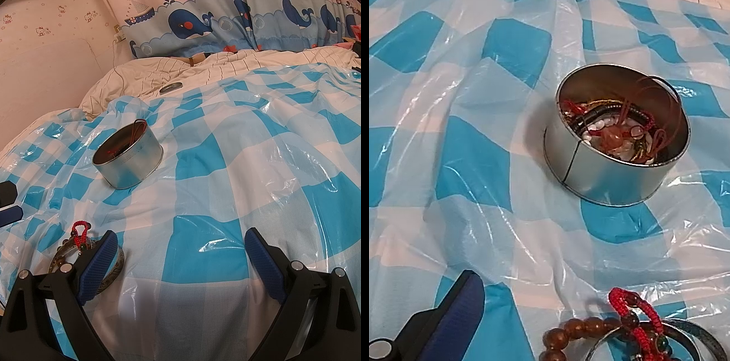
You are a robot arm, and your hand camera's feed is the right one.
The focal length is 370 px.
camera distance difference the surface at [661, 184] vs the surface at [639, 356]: 3.8 inches
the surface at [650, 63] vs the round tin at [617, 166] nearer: The round tin at [617, 166]
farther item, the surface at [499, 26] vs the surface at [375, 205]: The surface at [499, 26]
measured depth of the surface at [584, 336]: 7.1 inches
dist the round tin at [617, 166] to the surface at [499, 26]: 6.0 inches
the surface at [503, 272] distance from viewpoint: 7.6 inches
